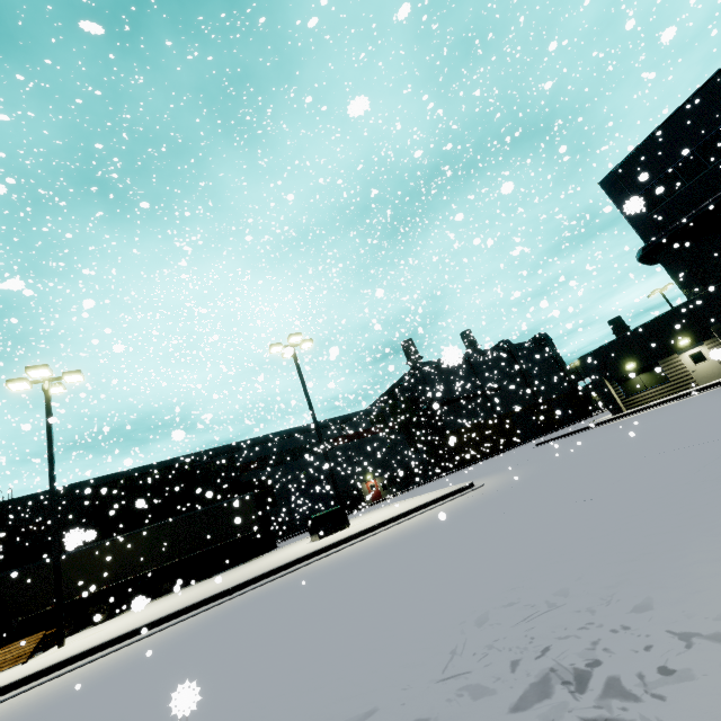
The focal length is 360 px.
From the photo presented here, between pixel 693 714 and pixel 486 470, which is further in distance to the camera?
pixel 486 470

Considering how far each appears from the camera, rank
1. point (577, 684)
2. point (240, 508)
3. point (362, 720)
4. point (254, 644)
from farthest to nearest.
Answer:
point (240, 508) → point (254, 644) → point (362, 720) → point (577, 684)

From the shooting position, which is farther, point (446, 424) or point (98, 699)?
point (446, 424)

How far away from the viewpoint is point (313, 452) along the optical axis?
42.3 metres

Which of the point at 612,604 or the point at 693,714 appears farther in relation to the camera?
the point at 612,604

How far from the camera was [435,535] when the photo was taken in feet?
25.8

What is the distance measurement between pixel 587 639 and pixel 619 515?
281cm

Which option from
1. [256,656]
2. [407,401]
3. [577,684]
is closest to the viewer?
[577,684]

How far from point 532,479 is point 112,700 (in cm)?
1069

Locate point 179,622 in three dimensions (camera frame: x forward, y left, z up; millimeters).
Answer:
(9422, 4726, -6846)

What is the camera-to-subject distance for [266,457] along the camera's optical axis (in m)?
40.1

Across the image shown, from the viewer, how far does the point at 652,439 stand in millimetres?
9711

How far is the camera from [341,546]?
1171 centimetres

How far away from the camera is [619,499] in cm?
520

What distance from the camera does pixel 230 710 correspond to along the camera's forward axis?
322 cm

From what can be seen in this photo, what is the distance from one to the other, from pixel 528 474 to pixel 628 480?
691cm

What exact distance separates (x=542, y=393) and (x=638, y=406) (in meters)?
37.7

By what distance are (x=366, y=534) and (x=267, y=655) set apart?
8735 millimetres

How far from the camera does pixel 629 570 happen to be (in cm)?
298

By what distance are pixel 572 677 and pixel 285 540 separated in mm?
37319

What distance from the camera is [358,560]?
27.8 ft

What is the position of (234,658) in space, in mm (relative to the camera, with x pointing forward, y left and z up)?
(4684, 1632, -3871)

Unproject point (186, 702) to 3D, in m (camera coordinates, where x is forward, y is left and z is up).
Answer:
(2.34, 1.13, -2.22)
